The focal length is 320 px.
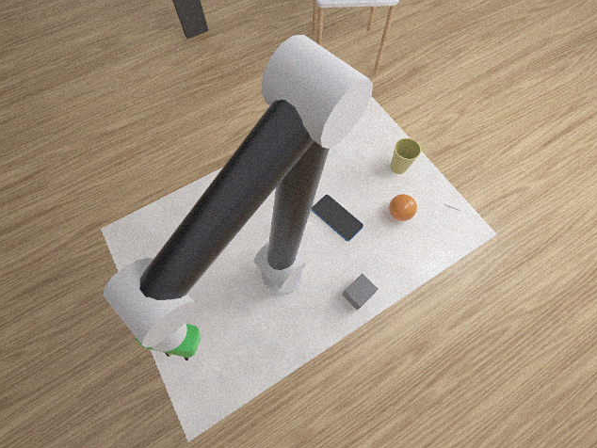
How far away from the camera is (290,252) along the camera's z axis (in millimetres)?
695

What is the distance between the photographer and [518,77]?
81.62 inches

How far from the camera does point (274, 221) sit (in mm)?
615

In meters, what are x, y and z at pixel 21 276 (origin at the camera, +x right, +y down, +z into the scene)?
(-1.368, 0.258, 1.598)

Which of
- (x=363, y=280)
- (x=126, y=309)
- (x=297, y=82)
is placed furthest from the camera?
(x=363, y=280)

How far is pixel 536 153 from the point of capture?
6.075 feet

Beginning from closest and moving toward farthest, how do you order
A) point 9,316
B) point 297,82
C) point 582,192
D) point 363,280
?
point 297,82, point 363,280, point 9,316, point 582,192

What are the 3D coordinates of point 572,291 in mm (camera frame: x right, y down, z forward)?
(1317, 325, 1552)

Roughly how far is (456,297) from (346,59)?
161.9 centimetres

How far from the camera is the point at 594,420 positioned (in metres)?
1.35

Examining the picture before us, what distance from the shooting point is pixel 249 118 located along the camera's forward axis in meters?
1.96

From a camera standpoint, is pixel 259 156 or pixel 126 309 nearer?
pixel 259 156

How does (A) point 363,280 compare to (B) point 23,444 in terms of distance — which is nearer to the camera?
(A) point 363,280

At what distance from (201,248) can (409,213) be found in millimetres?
685

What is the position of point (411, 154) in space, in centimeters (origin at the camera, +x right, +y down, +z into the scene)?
(35.9, -22.1, 103.2)

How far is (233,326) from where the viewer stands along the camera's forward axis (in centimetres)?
88.3

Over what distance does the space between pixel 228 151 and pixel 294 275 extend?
49.80 inches

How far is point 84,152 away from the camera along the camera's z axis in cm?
187.5

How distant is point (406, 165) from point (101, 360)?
1.52 m

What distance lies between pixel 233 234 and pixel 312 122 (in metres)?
0.18

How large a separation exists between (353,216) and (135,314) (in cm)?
69.5

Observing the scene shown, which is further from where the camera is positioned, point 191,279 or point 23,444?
point 23,444

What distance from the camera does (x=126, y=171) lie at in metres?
1.82
